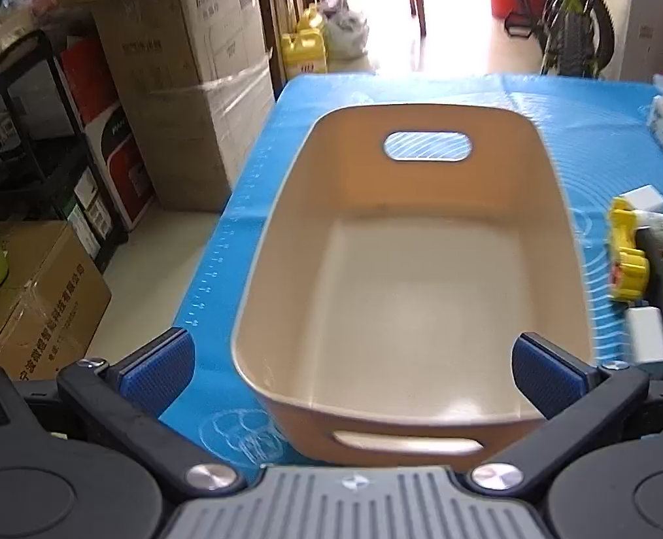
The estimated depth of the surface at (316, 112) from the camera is 65.1 cm.
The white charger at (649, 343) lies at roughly 29.6 cm from the camera.
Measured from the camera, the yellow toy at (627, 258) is 35.5 cm away.
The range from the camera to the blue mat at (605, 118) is 56.9 cm.
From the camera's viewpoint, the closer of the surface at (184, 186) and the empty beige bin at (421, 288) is the empty beige bin at (421, 288).
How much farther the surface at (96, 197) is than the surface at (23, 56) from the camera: 33.1 cm.
